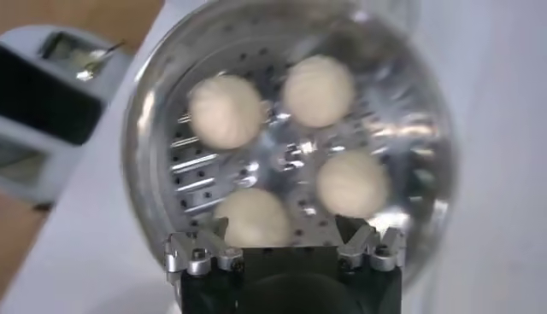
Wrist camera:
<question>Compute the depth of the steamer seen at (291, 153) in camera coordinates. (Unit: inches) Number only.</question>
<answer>12.2</answer>
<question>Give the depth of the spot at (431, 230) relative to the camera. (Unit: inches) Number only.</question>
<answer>10.2</answer>
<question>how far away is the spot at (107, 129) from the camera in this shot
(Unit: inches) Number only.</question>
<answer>16.6</answer>
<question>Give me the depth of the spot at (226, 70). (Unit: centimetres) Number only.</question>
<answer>29.4</answer>
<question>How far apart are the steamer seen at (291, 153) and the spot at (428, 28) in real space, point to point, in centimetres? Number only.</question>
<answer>46.5</answer>
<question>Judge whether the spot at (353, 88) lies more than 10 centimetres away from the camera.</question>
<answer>Yes.</answer>
